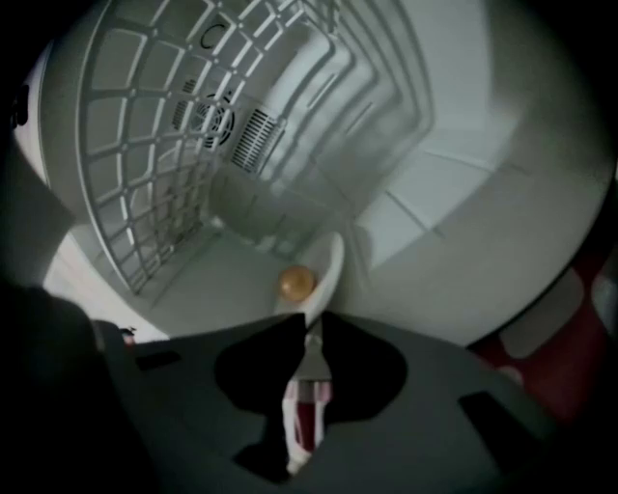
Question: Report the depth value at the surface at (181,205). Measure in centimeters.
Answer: about 14.7 cm

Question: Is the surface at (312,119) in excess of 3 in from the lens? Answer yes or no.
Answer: yes

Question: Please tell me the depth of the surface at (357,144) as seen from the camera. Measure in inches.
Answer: about 6.5 in

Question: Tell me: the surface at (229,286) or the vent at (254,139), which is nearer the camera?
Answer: the vent at (254,139)

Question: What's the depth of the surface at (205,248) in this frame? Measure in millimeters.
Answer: about 216 mm

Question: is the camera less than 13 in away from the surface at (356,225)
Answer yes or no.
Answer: yes

